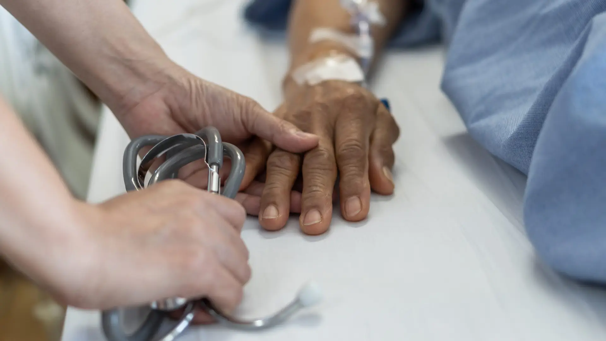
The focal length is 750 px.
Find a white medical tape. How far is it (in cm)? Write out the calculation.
Pixel: (329, 70)
Edge pixels: (292, 74), (361, 68)
Apparent size = sqrt((361 - 292)^2 + (74 - 68)^2) = 69 px
Actual size: about 6.0 cm
Depth = focal length * actual size / apparent size = 750 * 6.0 / 69 = 65.2 cm
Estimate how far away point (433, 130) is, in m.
0.603
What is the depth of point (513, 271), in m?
0.459
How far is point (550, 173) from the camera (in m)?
0.445
